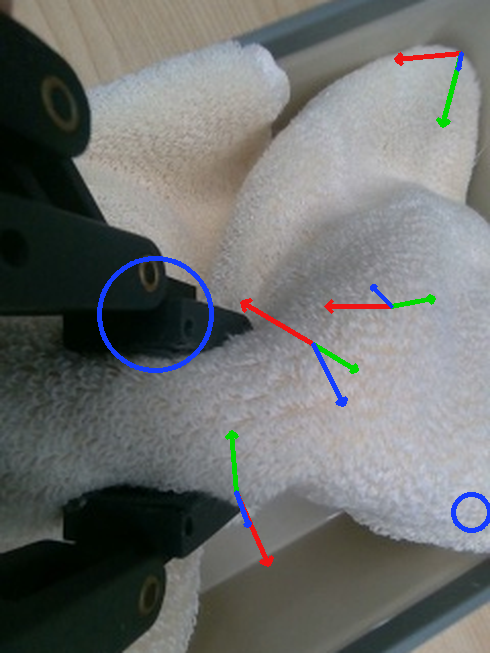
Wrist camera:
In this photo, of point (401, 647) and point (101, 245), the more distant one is point (401, 647).
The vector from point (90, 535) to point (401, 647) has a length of 0.115 m.
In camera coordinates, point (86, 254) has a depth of 0.059 m.
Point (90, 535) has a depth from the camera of 0.074 m.
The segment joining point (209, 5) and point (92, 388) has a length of 0.240 m.
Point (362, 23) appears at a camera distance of 0.157 m.
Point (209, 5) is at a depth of 0.238 m.
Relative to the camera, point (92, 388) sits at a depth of 0.072 m.
